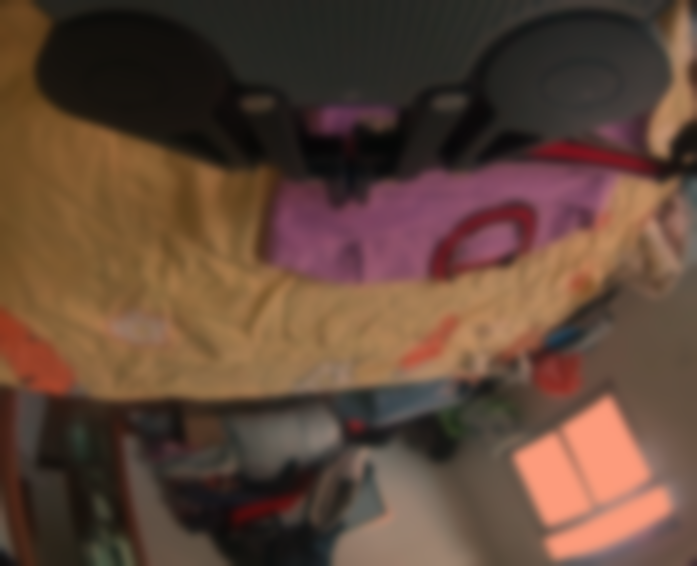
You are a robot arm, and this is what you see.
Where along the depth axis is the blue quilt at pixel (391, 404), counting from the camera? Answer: 33 inches.
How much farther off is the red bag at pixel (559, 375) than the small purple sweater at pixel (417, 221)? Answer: 42 inches.
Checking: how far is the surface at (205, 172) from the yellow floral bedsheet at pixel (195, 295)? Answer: 5 inches.
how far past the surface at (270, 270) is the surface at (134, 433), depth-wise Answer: 49 inches.
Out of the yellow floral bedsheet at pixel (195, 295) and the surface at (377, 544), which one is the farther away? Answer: The surface at (377, 544).
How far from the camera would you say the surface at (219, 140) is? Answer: 3 inches.
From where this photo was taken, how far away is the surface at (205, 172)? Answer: 7 inches.
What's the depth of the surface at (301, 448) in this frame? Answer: 60 inches.
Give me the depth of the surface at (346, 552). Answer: 64 inches.
